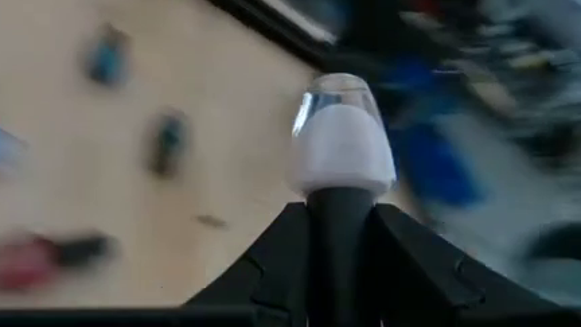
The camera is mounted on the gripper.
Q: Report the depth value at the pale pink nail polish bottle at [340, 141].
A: About 104 millimetres from the camera.
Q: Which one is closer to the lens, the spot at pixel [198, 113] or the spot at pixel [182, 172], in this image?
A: Should be the spot at pixel [182, 172].
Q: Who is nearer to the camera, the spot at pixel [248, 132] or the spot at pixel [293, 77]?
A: Looks like the spot at pixel [248, 132].
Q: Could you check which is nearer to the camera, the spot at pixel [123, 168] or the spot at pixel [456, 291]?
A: The spot at pixel [456, 291] is the nearer one.
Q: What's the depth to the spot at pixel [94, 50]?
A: I'd say 347 millimetres.
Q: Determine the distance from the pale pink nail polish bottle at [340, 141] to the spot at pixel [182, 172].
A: About 241 millimetres apart.
